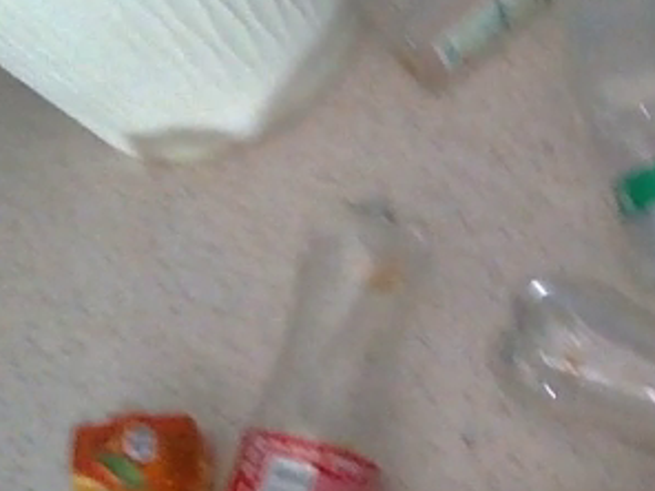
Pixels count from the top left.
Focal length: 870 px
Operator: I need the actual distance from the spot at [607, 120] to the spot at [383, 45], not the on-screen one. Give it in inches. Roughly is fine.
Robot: 7 in.
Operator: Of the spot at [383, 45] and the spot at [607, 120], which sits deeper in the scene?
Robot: The spot at [383, 45].
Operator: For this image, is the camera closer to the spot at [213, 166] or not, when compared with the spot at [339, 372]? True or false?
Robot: False.
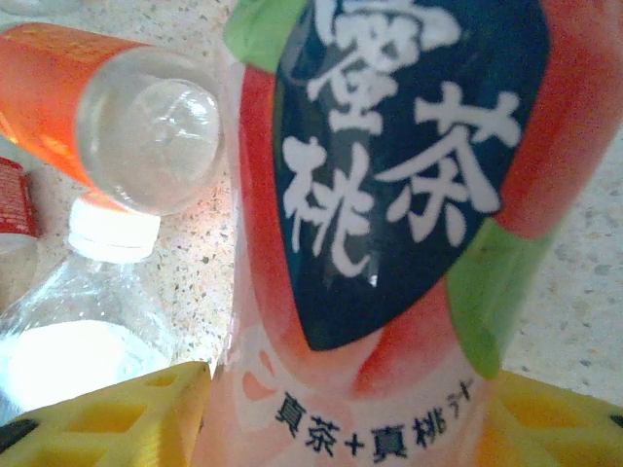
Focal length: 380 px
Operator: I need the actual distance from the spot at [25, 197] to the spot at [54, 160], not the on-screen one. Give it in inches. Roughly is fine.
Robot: 5 in.
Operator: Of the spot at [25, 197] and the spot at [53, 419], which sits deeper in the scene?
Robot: The spot at [25, 197].
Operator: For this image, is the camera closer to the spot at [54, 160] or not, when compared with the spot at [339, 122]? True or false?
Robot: False.
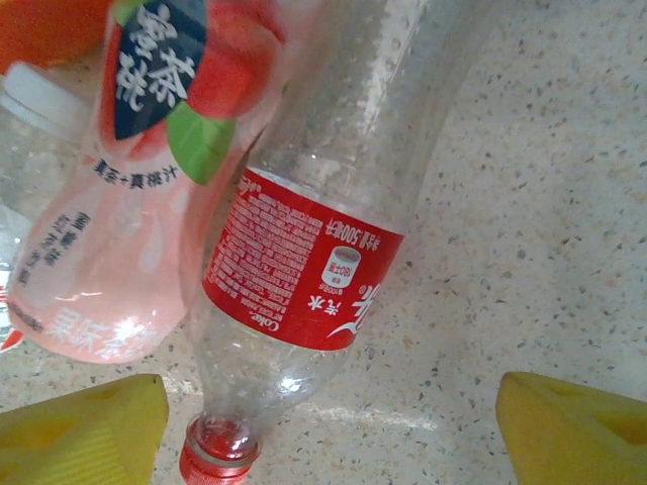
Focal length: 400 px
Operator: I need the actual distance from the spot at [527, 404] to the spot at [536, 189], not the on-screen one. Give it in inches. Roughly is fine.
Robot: 4 in.
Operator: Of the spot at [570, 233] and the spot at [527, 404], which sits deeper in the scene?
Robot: The spot at [570, 233].
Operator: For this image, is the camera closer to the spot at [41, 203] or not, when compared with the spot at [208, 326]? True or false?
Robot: False.
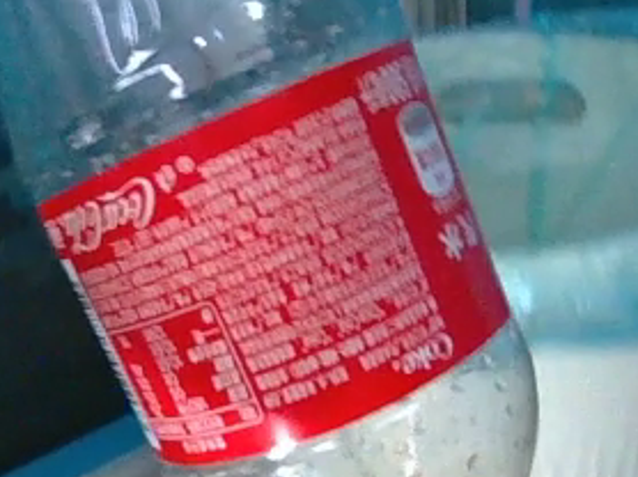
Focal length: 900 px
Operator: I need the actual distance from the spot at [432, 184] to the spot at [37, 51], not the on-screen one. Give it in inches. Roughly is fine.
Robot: 2 in.
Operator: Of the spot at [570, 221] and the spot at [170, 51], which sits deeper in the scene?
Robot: The spot at [570, 221].
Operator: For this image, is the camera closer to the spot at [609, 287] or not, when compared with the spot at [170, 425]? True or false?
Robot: False.
